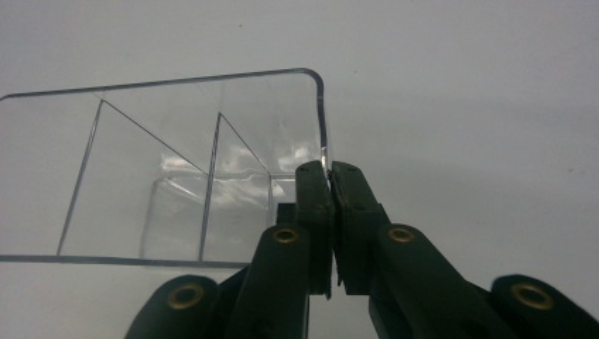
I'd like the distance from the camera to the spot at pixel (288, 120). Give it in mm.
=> 209 mm
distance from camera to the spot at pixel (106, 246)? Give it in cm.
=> 20.4 cm
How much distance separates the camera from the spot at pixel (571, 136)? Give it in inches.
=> 6.9 in
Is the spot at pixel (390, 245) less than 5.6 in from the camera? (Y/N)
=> Y
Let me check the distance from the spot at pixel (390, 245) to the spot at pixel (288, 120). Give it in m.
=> 0.152 m
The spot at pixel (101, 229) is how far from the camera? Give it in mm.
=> 209 mm
